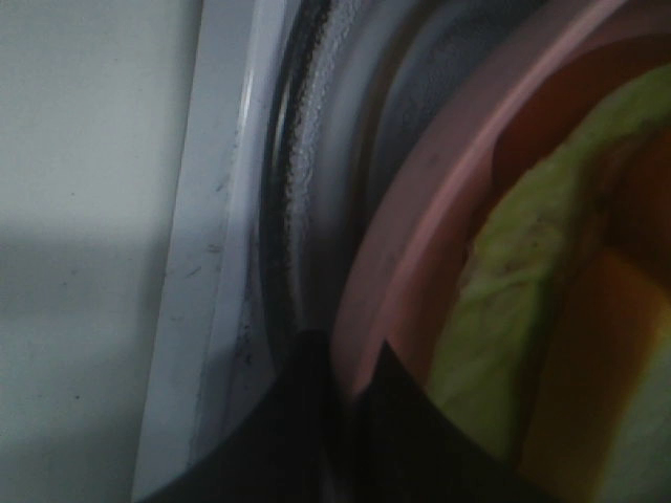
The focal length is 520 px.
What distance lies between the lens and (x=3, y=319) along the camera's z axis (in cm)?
13.9

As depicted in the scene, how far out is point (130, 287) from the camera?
0.160 m

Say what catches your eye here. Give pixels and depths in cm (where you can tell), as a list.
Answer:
- pink plate [419, 231]: 8.7 cm
- sandwich [503, 315]

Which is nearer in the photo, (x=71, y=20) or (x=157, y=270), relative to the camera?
(x=71, y=20)

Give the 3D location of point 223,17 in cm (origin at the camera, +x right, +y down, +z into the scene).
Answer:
(-2.9, -5.5, 13.6)

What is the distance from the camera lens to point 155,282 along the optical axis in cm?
16.5

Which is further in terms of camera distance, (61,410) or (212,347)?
(61,410)

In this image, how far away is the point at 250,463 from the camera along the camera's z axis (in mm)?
68

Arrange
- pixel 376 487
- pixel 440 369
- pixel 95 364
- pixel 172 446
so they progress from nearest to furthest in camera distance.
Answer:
1. pixel 376 487
2. pixel 440 369
3. pixel 172 446
4. pixel 95 364

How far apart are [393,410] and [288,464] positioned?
21 millimetres

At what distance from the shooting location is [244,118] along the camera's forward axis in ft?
0.415

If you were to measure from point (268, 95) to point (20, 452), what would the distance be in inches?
4.68

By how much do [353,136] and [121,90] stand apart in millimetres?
68

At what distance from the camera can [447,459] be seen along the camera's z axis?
6.9cm

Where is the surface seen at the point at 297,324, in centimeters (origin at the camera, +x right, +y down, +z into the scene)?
(-1.0, 2.4, 13.7)

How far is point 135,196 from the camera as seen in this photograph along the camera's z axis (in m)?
0.157

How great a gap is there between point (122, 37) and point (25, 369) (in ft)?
0.314

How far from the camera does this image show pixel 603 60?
0.108 m
